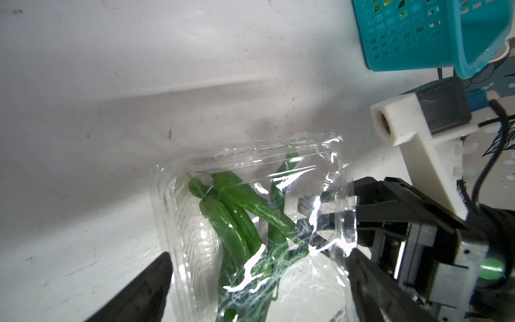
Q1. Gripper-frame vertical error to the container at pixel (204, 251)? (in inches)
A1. down 2.1

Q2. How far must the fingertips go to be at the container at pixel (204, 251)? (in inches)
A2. 3.3

